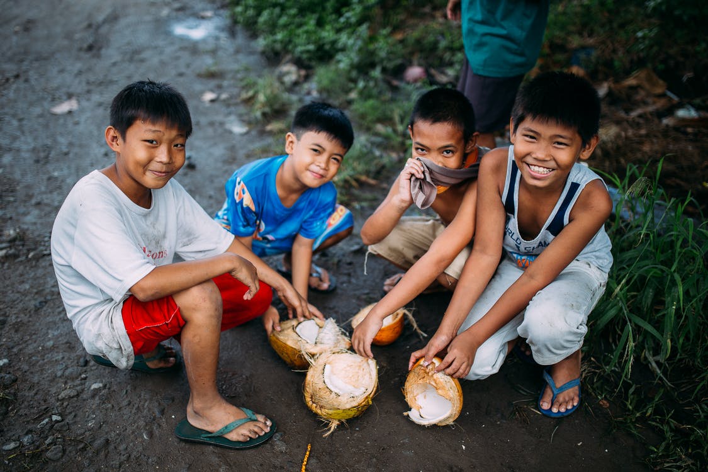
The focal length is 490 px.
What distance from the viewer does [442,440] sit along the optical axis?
214cm

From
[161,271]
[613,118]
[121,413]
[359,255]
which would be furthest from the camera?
[613,118]

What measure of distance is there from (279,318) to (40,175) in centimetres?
252

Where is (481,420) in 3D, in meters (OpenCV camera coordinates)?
(0.60, 0.86, 2.27)

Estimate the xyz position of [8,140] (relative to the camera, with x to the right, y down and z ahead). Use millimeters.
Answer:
(-2962, -823, 4164)

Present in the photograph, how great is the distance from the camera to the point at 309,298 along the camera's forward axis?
299 cm

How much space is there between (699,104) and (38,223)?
207 inches

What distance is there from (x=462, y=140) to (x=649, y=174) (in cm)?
199

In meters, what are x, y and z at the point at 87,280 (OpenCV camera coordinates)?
(-1.08, 0.18, 1.96)

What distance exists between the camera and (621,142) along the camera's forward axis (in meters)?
3.82

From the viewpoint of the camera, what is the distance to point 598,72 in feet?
15.4

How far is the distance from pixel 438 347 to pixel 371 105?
314 cm

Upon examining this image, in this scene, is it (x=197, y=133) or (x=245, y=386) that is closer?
(x=245, y=386)

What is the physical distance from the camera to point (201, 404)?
81.0 inches

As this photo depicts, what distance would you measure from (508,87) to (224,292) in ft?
6.97

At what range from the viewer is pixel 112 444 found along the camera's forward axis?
203 centimetres

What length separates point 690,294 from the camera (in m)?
2.41

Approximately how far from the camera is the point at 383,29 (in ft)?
19.1

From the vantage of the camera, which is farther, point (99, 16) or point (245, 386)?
point (99, 16)

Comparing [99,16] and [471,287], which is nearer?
[471,287]

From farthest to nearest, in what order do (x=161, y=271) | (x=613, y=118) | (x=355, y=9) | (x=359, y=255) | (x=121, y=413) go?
(x=355, y=9) > (x=613, y=118) > (x=359, y=255) > (x=121, y=413) > (x=161, y=271)

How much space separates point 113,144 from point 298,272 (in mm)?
1208

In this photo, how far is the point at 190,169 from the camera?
13.4 feet
